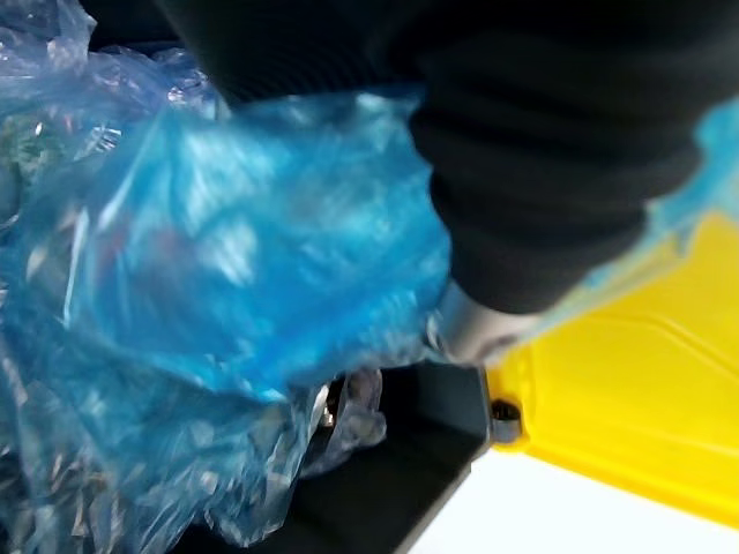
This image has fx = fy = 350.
Of pixel (482, 223) and pixel (701, 496), the camera is closer to pixel (482, 223).
The distance from the camera to pixel (229, 137) is 0.09 m.
For pixel (340, 50) versus pixel (472, 339), closer to the camera is pixel (340, 50).
The straight-line distance between pixel (229, 137) and pixel (340, 50) is 0.05 m.
The camera is separated from pixel (345, 110) by 0.08 m.
